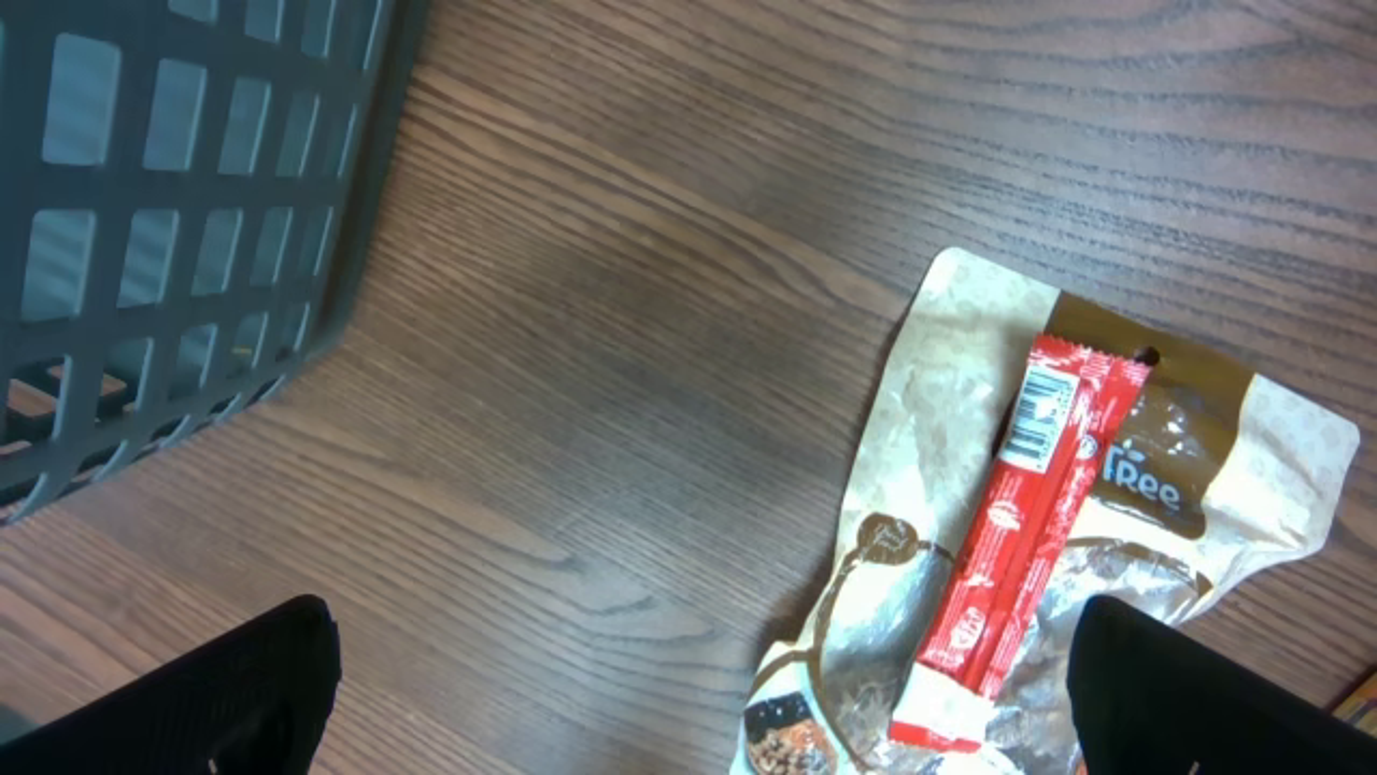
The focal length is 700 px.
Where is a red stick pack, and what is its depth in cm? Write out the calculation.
Pixel: (1083, 384)
Edges: (970, 532), (1053, 567)
Span in the image = √((1053 - 970)² + (567 - 532)²) = 90 px
Real span ≈ 2.8 cm
Depth = focal length · real span / span in the image = 700 · 2.8 / 90 = 21.8 cm
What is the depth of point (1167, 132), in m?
0.229
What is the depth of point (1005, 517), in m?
0.231
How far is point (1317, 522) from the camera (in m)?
0.231
